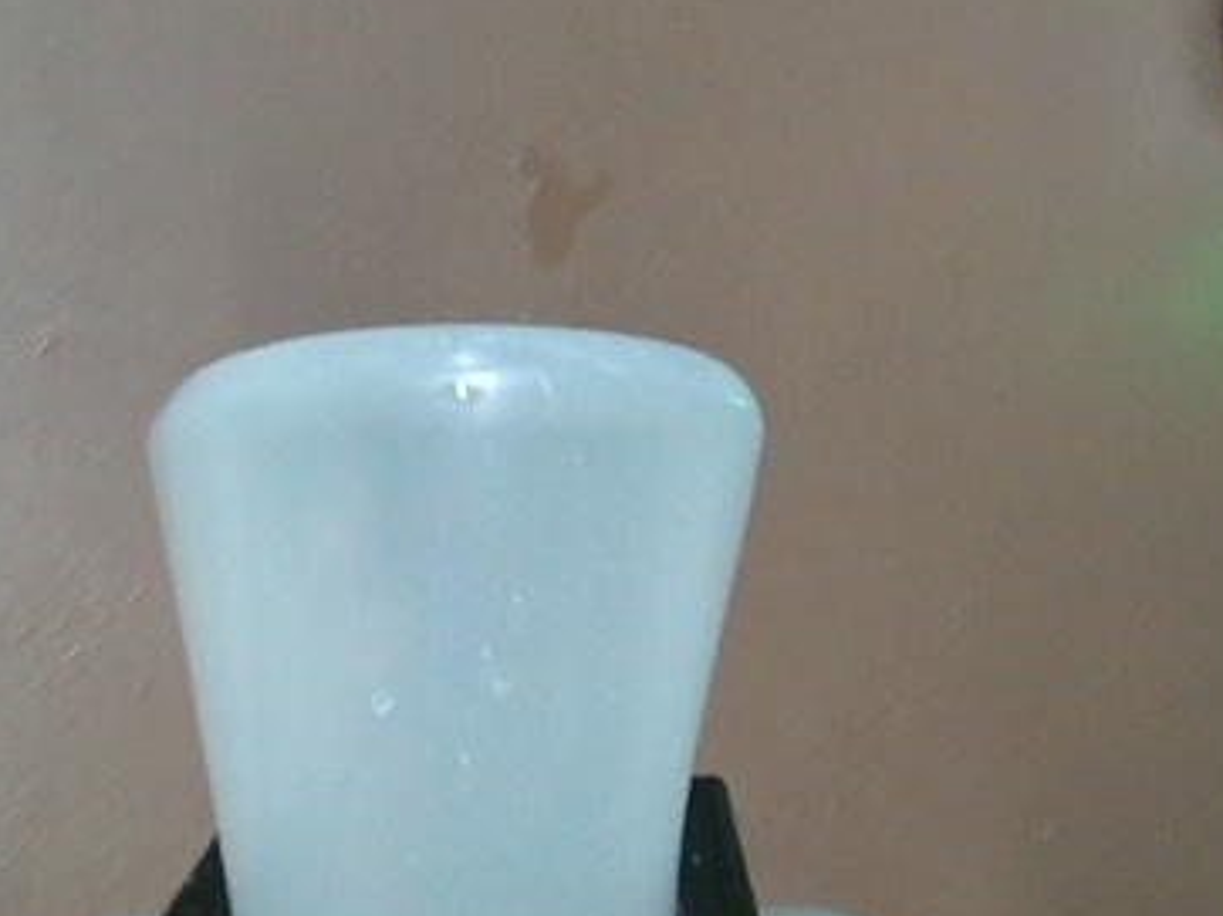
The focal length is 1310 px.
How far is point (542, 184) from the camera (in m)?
0.408
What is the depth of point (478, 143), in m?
0.402
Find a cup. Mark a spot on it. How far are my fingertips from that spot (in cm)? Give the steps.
Where the fingertips would meet: at (482, 839), depth ≈ 16.4 cm
Cup: at (451, 542), depth ≈ 12.6 cm
Ahead = object depth − fingertip depth = 12.6 − 16.4 = -3.8 cm
Right of the fingertips ≈ -0.1 cm
Down from the fingertips ≈ -4.3 cm
Distance = √(ahead² + right² + down²) = √((-3.8)² + (-0.1)² + (-4.3)²) = 5.7 cm
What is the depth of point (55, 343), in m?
0.337
